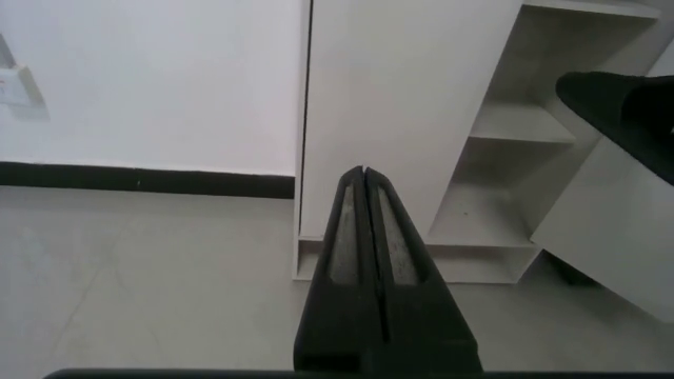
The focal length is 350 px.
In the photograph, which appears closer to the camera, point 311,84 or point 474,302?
point 311,84

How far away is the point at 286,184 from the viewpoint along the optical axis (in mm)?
894

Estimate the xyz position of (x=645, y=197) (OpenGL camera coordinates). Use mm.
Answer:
(516, -8, -565)

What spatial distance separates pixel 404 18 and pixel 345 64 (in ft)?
0.302

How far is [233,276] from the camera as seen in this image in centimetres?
75.2

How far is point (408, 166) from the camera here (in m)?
0.575

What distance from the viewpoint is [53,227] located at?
789 millimetres

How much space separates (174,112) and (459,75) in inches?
24.36

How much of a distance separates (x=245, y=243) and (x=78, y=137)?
46.5 cm

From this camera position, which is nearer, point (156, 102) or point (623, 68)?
point (623, 68)

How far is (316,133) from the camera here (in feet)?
1.696

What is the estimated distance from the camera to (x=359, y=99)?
489 millimetres

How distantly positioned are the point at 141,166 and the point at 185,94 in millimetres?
239

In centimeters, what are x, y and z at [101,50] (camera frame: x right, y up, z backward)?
(-47.6, 29.0, -69.0)

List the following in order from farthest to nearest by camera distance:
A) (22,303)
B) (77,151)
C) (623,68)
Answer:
(77,151) → (22,303) → (623,68)

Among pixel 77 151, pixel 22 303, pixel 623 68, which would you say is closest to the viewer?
pixel 623 68

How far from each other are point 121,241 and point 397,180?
0.643 metres

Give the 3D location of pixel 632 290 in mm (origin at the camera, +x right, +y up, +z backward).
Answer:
(561, -184, -639)

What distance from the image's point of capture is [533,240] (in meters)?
0.738

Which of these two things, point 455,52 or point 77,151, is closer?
point 455,52

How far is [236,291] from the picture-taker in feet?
2.394

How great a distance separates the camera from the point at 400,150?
0.551 m

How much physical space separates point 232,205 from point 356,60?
0.563 metres
